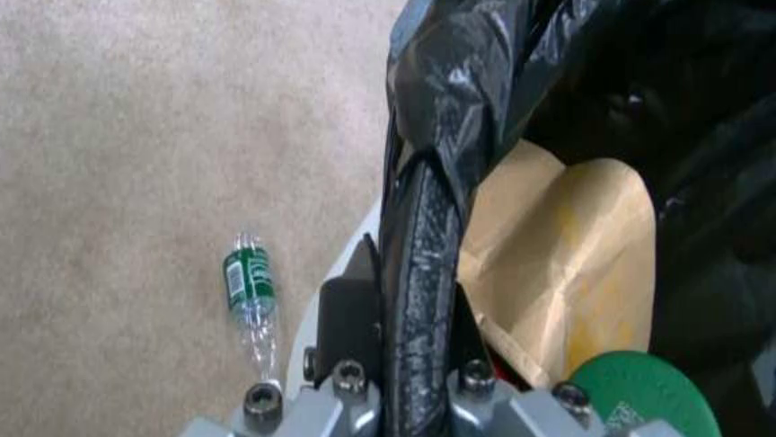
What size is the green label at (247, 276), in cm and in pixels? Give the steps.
Real size ≈ 5.7 cm
Edges: (224, 280), (270, 273)
Apparent size = sqrt((270 - 224)^2 + (280 - 273)^2) = 47 px
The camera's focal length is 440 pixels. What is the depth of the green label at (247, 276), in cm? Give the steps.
Depth = focal length * real size / apparent size = 440 * 5.7 / 47 = 53.4 cm
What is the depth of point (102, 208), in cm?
57.6
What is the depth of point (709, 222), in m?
0.189
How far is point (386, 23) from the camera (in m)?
1.048
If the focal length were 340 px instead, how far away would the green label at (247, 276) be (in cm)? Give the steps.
Depth = focal length * real size / apparent size = 340 * 5.7 / 47 = 41.2 cm
